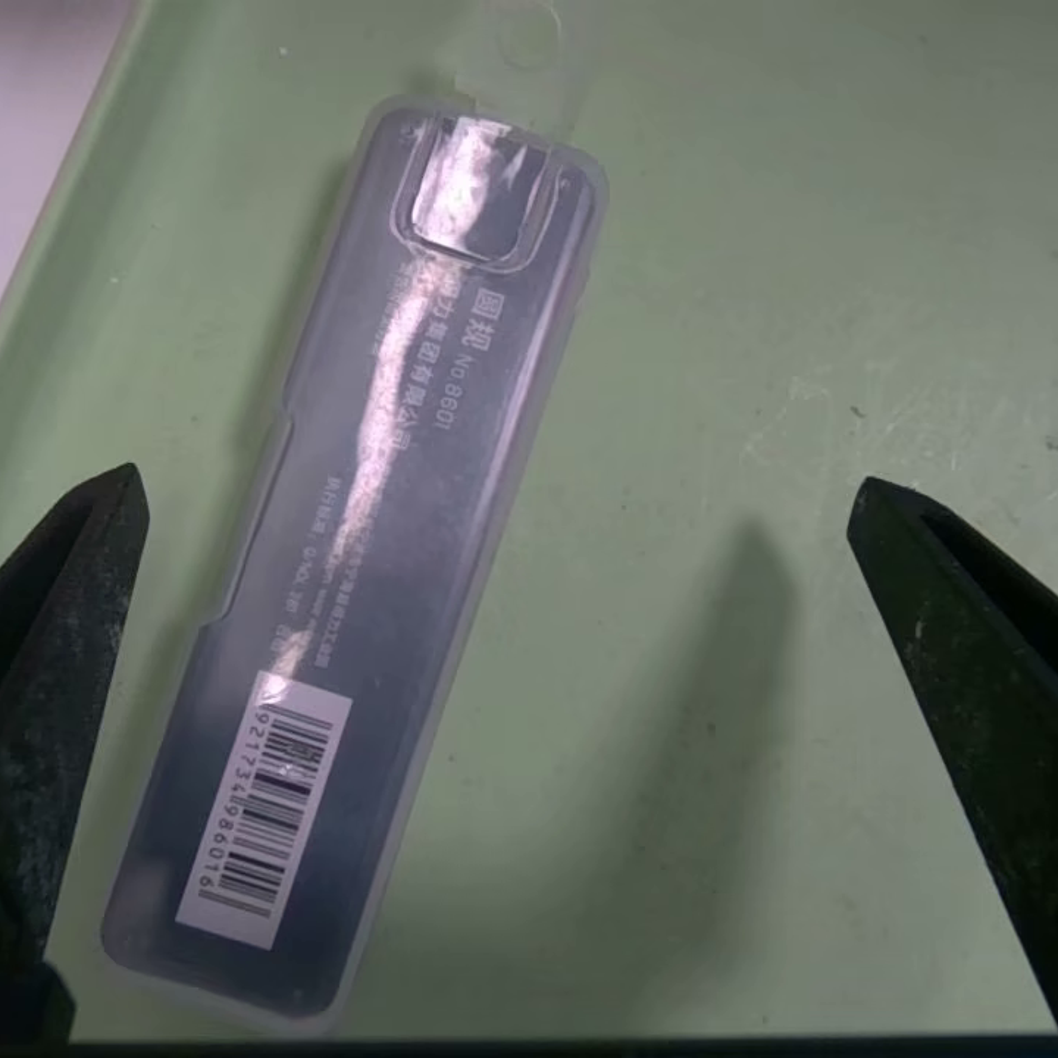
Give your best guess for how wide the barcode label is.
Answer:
1.3 centimeters
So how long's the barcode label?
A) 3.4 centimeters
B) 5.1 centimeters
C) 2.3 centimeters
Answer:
A) 3.4 centimeters
